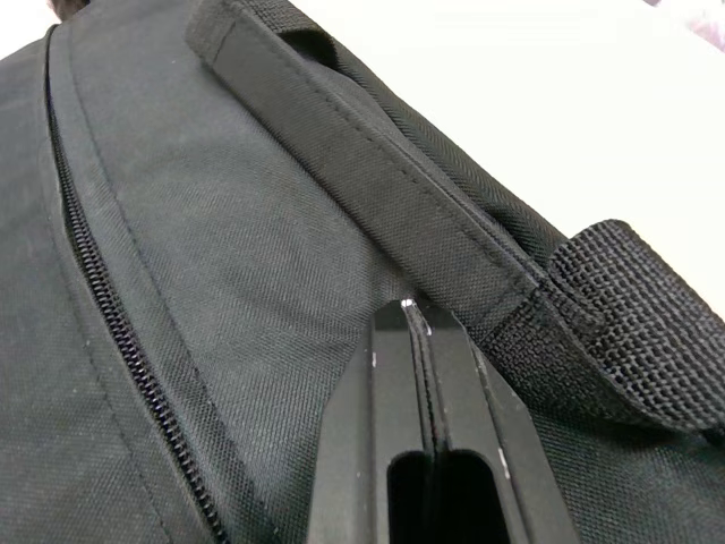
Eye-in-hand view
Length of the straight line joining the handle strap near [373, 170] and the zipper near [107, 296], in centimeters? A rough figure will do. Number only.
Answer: 7
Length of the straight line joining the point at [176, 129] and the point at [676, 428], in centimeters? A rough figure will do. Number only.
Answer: 15
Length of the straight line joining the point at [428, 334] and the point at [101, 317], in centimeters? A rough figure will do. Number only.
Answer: 8
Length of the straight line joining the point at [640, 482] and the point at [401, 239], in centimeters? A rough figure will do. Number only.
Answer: 6
